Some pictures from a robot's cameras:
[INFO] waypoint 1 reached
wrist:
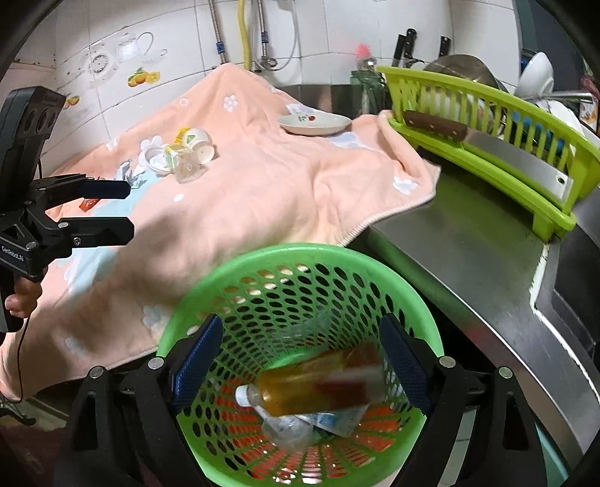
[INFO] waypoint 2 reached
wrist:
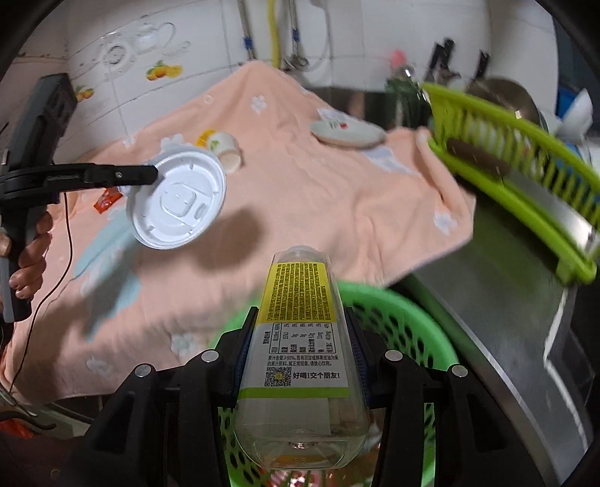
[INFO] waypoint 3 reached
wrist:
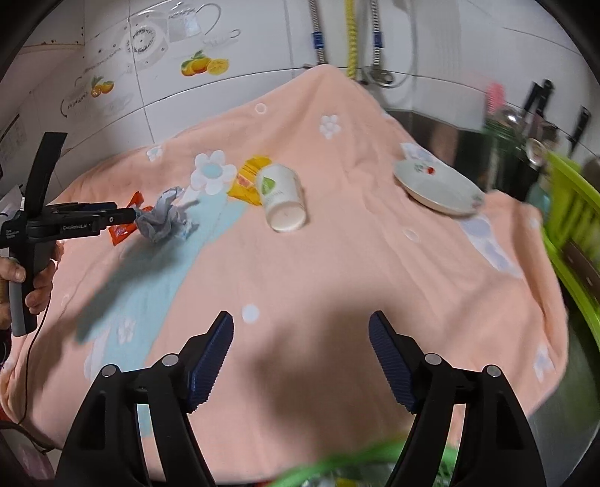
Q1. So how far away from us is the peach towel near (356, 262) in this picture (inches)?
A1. around 10.2 inches

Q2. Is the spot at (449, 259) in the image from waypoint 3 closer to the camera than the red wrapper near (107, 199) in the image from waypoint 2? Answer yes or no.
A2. yes

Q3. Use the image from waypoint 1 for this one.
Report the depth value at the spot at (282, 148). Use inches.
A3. around 16.2 inches

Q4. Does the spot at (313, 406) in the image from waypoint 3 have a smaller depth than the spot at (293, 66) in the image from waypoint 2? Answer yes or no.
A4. yes

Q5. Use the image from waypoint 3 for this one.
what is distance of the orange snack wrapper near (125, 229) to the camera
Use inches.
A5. around 14.1 inches

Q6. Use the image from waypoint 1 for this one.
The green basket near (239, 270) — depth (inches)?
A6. around 10.3 inches

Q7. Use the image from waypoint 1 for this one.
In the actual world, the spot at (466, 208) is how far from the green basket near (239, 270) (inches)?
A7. around 12.4 inches

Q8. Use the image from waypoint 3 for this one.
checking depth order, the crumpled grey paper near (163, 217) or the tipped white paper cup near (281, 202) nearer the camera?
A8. the tipped white paper cup

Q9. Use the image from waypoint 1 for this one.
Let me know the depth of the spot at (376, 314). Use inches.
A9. around 10.3 inches

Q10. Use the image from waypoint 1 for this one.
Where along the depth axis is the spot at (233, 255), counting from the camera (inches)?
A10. around 10.2 inches

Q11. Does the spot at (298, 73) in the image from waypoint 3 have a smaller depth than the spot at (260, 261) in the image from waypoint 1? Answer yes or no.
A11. no

